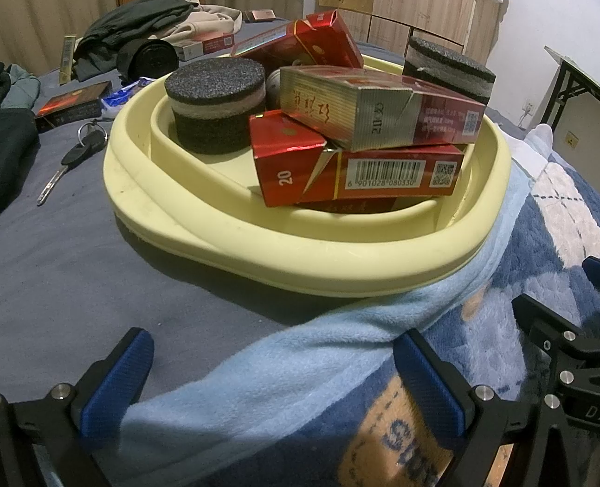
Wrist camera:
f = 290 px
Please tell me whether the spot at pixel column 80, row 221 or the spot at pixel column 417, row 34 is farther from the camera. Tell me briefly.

The spot at pixel column 417, row 34 is further.

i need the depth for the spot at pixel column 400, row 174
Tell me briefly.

About 10.6 cm from the camera.

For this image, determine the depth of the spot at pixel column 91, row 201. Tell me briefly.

14.8 cm or so.

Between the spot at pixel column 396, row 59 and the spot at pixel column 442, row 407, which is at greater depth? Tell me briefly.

Probably the spot at pixel column 396, row 59.

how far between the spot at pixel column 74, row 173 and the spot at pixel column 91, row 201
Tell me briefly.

4.9 cm

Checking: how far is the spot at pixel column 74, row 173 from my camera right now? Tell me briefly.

It's 16.4 cm away.

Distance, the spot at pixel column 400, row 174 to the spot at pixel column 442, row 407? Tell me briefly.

I get 8.5 cm.

